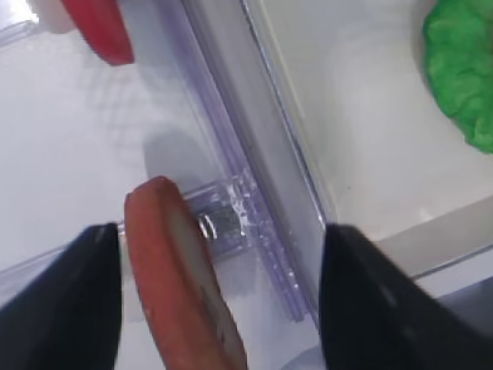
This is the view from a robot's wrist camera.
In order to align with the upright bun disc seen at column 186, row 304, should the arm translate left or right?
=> Left
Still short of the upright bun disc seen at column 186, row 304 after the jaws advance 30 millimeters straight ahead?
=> Yes
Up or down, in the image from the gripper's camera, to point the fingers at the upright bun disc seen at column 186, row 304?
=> Down
